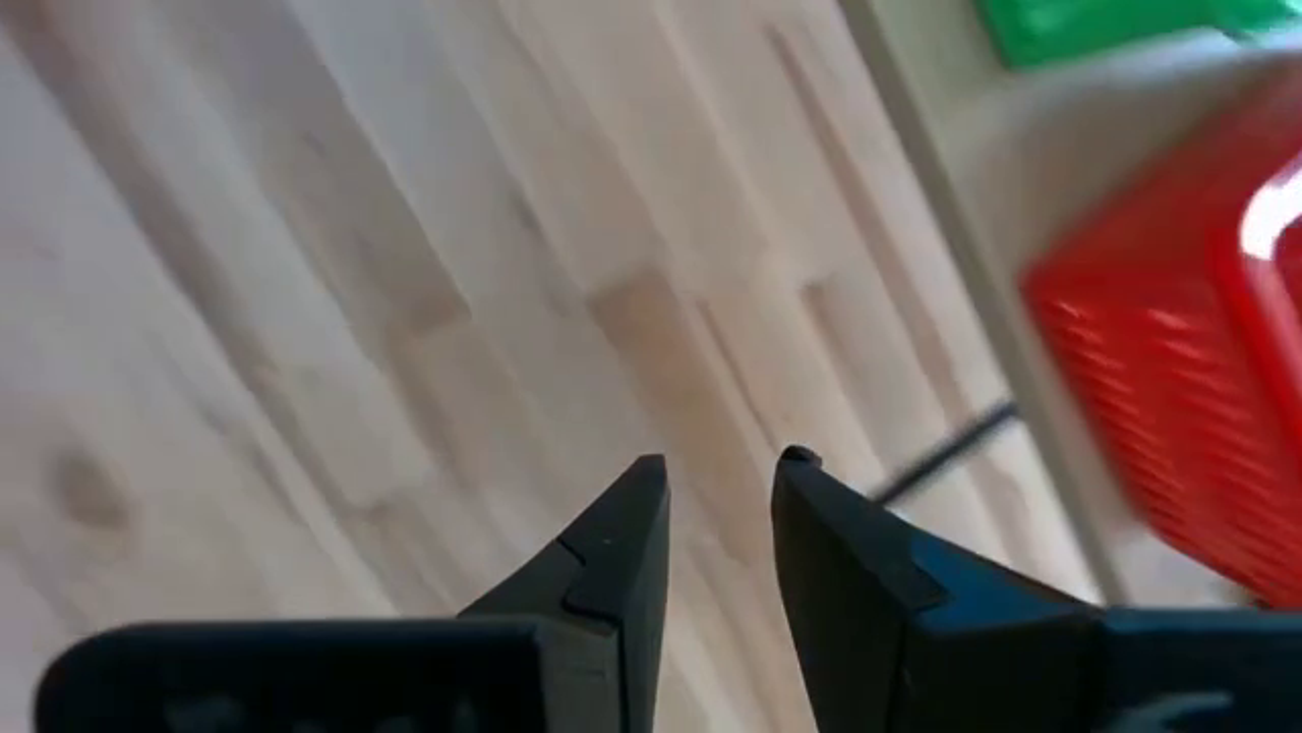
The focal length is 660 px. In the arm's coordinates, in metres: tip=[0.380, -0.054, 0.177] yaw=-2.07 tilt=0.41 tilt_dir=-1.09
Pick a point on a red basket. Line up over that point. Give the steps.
Red basket: at (1180, 387)
Going straight down, the gripper lands at: (587, 403)
Offset right in the picture ≈ 0.103 m
Offset up in the picture ≈ 0.015 m
Picture right, in the arm's axes = (cos(yaw), sin(yaw)) = (cos(-2.07), sin(-2.07)) = (-0.479, -0.878)
Picture up, in the arm's axes = (-sin(yaw), cos(yaw)) = (0.878, -0.479)
Move = offset right × picture right + offset up × picture up = 0.103 × (-0.479, -0.878) + 0.015 × (0.878, -0.479) = (-0.036, -0.098) m
New position = tip + move = (0.380, -0.054) + (-0.036, -0.098) = (0.344, -0.152) m
Distance to move = √((-0.036)² + (-0.098)²) = 0.104 m
Lined up to begin with (within 0.02 m)? 0.104 ≥ 0.02, so no
